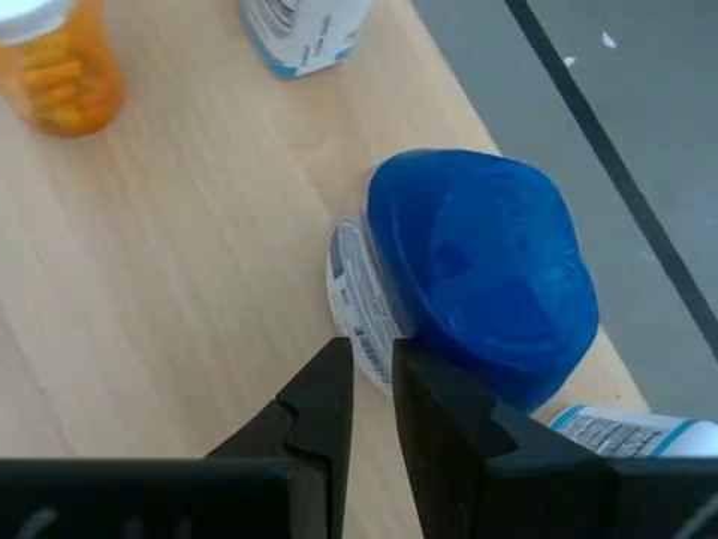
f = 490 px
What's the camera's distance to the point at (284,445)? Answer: about 2.3 inches
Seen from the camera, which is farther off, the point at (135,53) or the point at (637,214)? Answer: the point at (637,214)
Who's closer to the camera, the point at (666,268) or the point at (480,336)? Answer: the point at (480,336)
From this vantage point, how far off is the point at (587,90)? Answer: about 48.4 inches
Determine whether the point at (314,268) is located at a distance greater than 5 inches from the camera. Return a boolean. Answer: true
